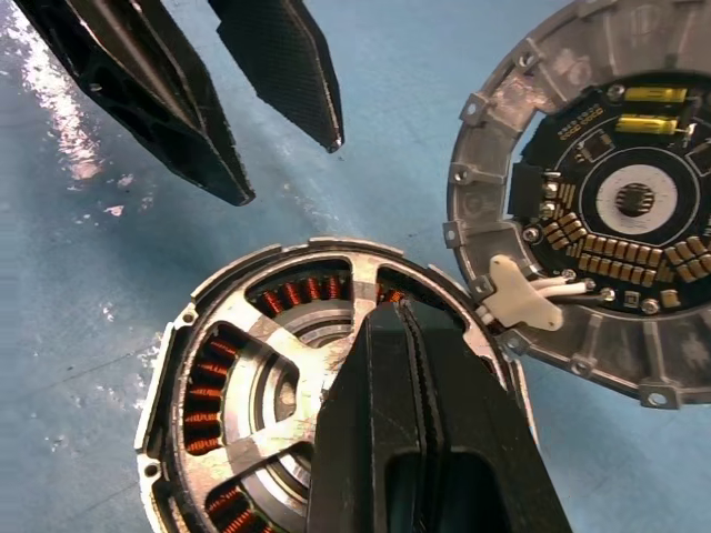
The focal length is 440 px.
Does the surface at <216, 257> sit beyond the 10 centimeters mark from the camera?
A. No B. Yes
B. Yes
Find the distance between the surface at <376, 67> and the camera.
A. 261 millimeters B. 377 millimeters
A. 261 millimeters
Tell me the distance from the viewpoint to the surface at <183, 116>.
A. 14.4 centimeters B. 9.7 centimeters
B. 9.7 centimeters
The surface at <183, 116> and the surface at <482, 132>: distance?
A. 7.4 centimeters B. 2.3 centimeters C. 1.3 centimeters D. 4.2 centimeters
A. 7.4 centimeters
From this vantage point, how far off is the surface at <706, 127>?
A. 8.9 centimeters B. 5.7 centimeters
A. 8.9 centimeters
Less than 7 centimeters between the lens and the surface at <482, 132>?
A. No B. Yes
A. No
